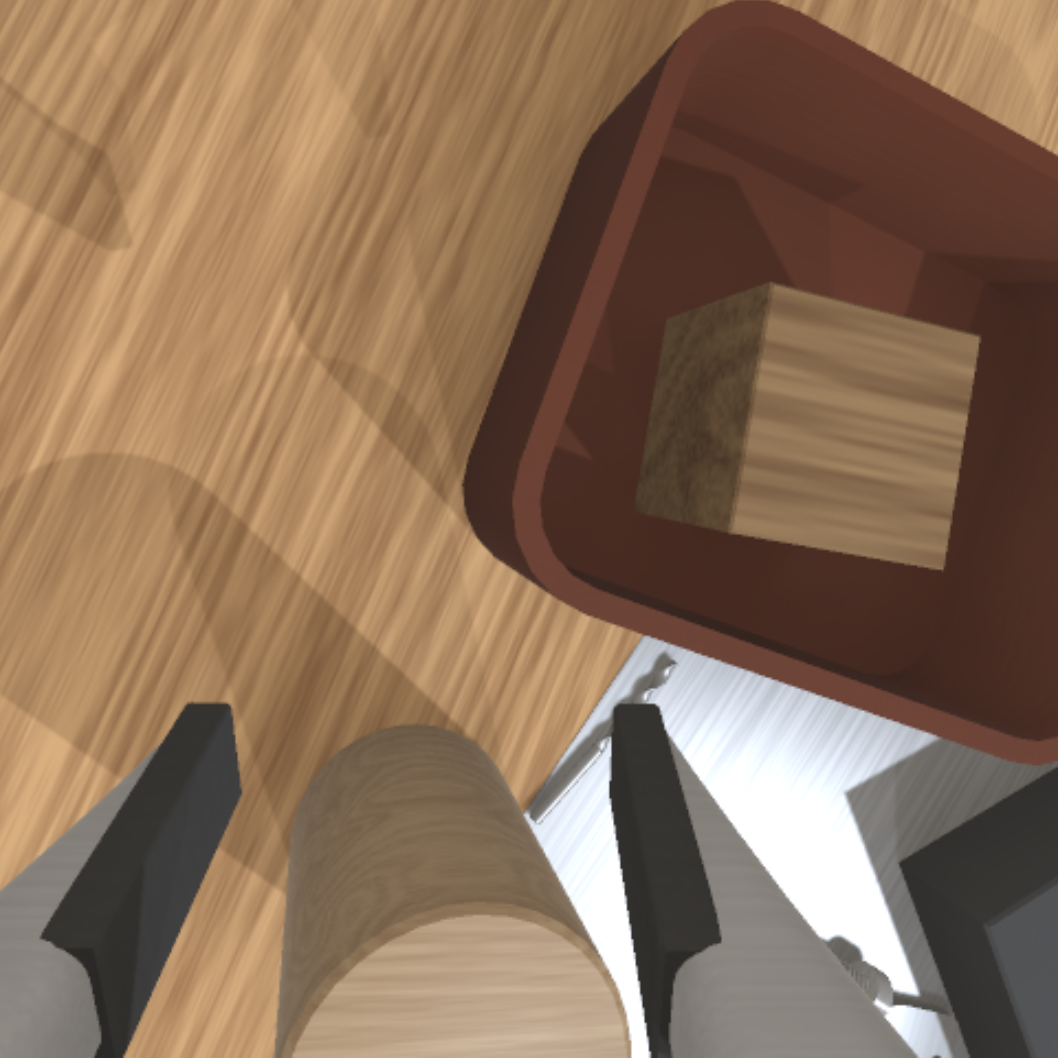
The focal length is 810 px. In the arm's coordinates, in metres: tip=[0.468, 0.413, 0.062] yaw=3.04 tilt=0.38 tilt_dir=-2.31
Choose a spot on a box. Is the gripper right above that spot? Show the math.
Box: pixel (1034, 913)
Spot straight below the gripper: (375, 603)
Error right in the image ≈ 0.147 m
Error up in the image ≈ -0.070 m
Image right, in the arm's axes = (cos(yaw), sin(yaw)) = (cos(3.04), sin(3.04)) = (-0.995, 0.101)
Image up, in the arm's axes = (-sin(yaw), cos(yaw)) = (-0.101, -0.995)
Move = error right × image right + error up × image up = 0.147 × (-0.995, 0.101) + (-0.070) × (-0.101, -0.995) = (-0.139, 0.084) m
Goal = tip + move = (0.468, 0.413) + (-0.139, 0.084) = (0.329, 0.497) m
Length of the move = √((-0.139)² + 0.084²) = 0.162 m
Lined up (within 0.02 m)? 0.162 ≥ 0.02, so no
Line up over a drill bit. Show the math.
Drill bit: pixel (592, 753)
Spot straight below the gripper: (375, 603)
Error right in the image ≈ 0.050 m
Error up in the image ≈ -0.036 m
Image right, in the arm's axes = (cos(yaw), sin(yaw)) = (cos(3.04), sin(3.04)) = (-0.995, 0.101)
Image up, in the arm's axes = (-sin(yaw), cos(yaw)) = (-0.101, -0.995)
Move = error right × image right + error up × image up = 0.050 × (-0.995, 0.101) + (-0.036) × (-0.101, -0.995) = (-0.046, 0.041) m
Goal = tip + move = (0.468, 0.413) + (-0.046, 0.041) = (0.422, 0.454) m
Length of the move = √((-0.046)² + 0.041²) = 0.062 m
Lined up already (within 0.02 m)? 0.062 ≥ 0.02, so no
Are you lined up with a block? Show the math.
Block: pixel (810, 425)
Spot straight below the gripper: (375, 603)
Error right in the image ≈ 0.075 m
Error up in the image ≈ 0.039 m
Image right, in the arm's axes = (cos(yaw), sin(yaw)) = (cos(3.04), sin(3.04)) = (-0.995, 0.101)
Image up, in the arm's axes = (-sin(yaw), cos(yaw)) = (-0.101, -0.995)
Move = error right × image right + error up × image up = 0.075 × (-0.995, 0.101) + 0.039 × (-0.101, -0.995) = (-0.079, -0.031) m
Goal = tip + move = (0.468, 0.413) + (-0.079, -0.031) = (0.389, 0.382) m
Length of the move = √((-0.079)² + (-0.031)²) = 0.085 m
Lined up (within 0.02 m)? 0.085 ≥ 0.02, so no
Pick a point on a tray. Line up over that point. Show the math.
Tray: pixel (867, 225)
Spot straight below the gripper: (375, 603)
Error right in the image ≈ 0.122 m
Error up in the image ≈ 0.091 m
Image right, in the arm's axes = (cos(yaw), sin(yaw)) = (cos(3.04), sin(3.04)) = (-0.995, 0.101)
Image up, in the arm's axes = (-sin(yaw), cos(yaw)) = (-0.101, -0.995)
Move = error right × image right + error up × image up = 0.122 × (-0.995, 0.101) + 0.091 × (-0.101, -0.995) = (-0.131, -0.078) m
Goal = tip + move = (0.468, 0.413) + (-0.131, -0.078) = (0.337, 0.335) m
Length of the move = √((-0.131)² + (-0.078)²) = 0.152 m
Lined up already (within 0.02 m)? 0.152 ≥ 0.02, so no
